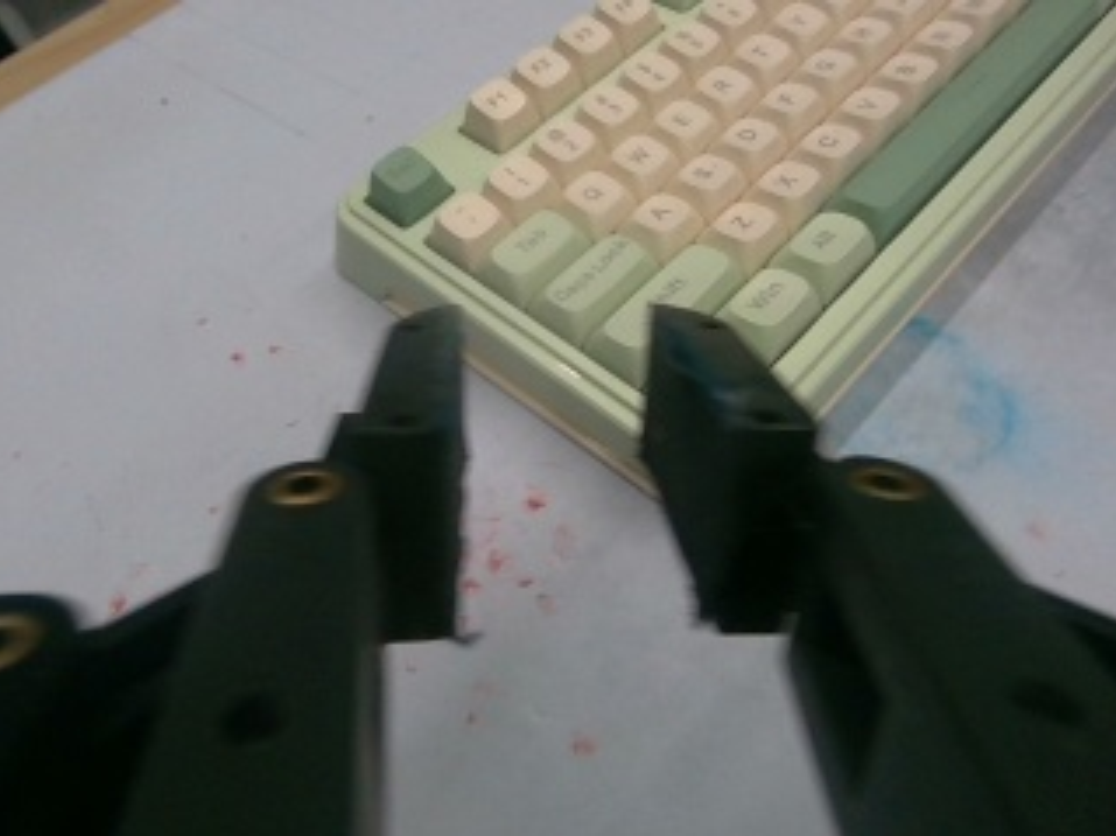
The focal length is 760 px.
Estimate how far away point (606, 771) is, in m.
0.153
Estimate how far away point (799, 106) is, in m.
0.209
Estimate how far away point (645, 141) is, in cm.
21.1
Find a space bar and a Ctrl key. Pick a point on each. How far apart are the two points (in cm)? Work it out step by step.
Space bar: at (904, 176), depth ~ 19.1 cm
Ctrl key: at (774, 309), depth ~ 17.4 cm
Difference across the image ~ 5.3 cm
Depth difference = 19.1 - 17.4 = 1.7 cm
Total distance = sqrt(difference across the image**2 + depth difference**2) = sqrt(5.3**2 + 1.7**2) = 5.6 cm
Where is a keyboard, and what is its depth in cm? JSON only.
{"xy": [746, 162], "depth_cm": 20.3}
